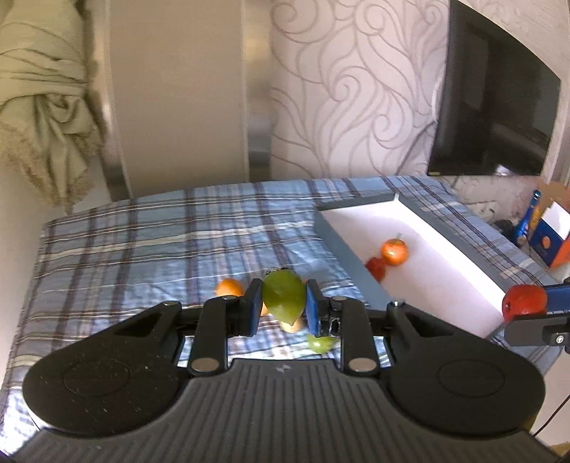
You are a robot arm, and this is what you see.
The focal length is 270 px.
(1) Check whether the distance from the camera to the surface at (145, 19) exceeds 10 inches.
A. No
B. Yes
Solution: B
(2) Now determine: the surface at (107, 229) or the surface at (283, 65), which is farther from the camera?
A. the surface at (107, 229)
B. the surface at (283, 65)
Solution: B
(3) What distance separates the surface at (408, 128) from the camera?
A. 26.6 inches
B. 12.6 inches
C. 6.0 inches
Solution: A
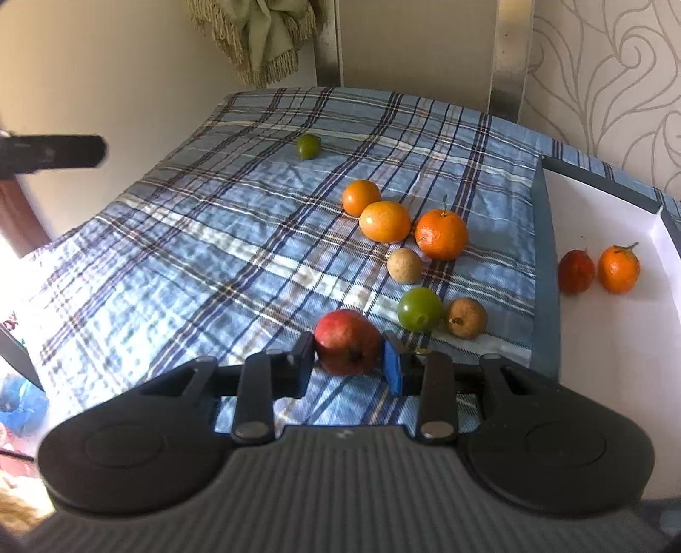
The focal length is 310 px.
(4) Check whether the distance from the camera to the surface at (468, 379) exceeds 5 inches.
A. No
B. Yes
Solution: A
(5) Now determine: the surface at (169, 195) or the surface at (465, 303), which is farther from the camera?
A. the surface at (169, 195)
B. the surface at (465, 303)
Solution: A
(6) What distance separates the surface at (407, 420) from the camera?
A. 5.5 inches
B. 2.3 inches
C. 3.6 inches
Solution: A
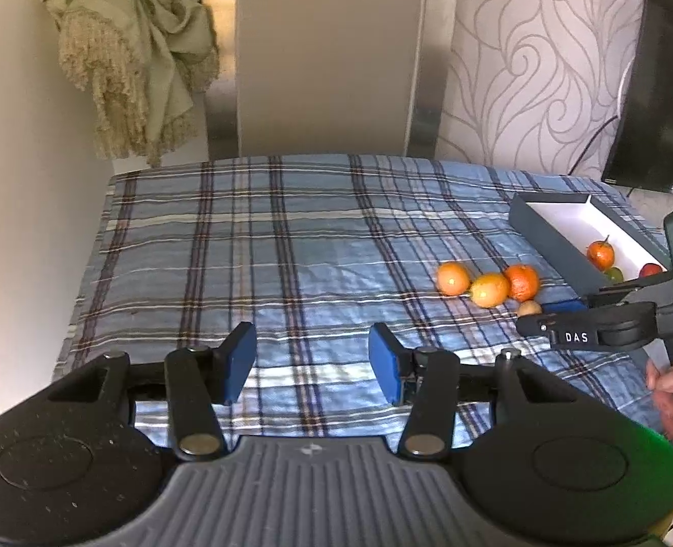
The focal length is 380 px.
(7) Check whether the distance from the camera to the surface at (85, 262) exceeds 7 inches.
A. No
B. Yes
Solution: B
(8) Now determine: the surface at (523, 243) or the surface at (95, 77), which is farther from the camera?
A. the surface at (523, 243)
B. the surface at (95, 77)
Solution: A
(9) What distance separates the surface at (50, 119) from the camera?
A. 6.6 inches
B. 12.2 inches
C. 22.4 inches
D. 41.0 inches
Solution: B
